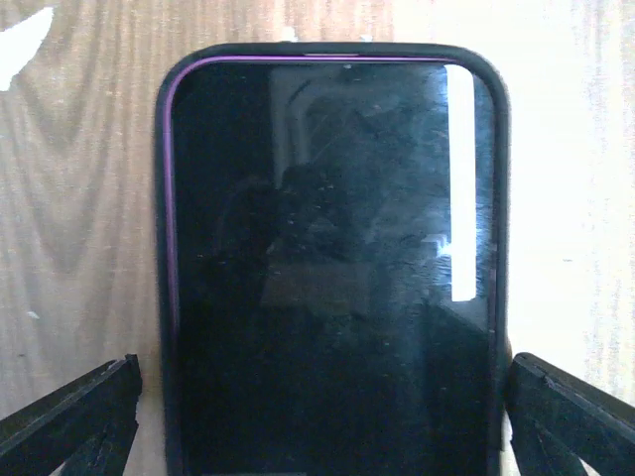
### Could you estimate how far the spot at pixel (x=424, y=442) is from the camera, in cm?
9 cm

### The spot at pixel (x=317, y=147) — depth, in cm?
9 cm

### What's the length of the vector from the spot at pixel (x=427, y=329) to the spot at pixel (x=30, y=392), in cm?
10 cm

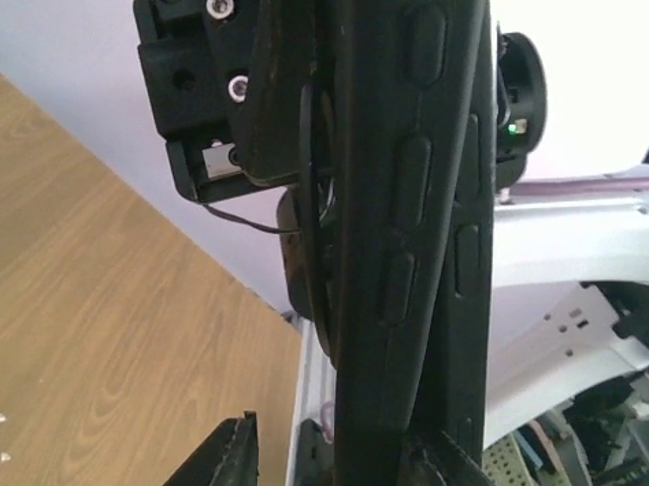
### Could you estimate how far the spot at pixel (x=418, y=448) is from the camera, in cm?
8 cm

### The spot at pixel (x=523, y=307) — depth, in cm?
78 cm

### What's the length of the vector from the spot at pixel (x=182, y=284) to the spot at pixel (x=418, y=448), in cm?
54 cm

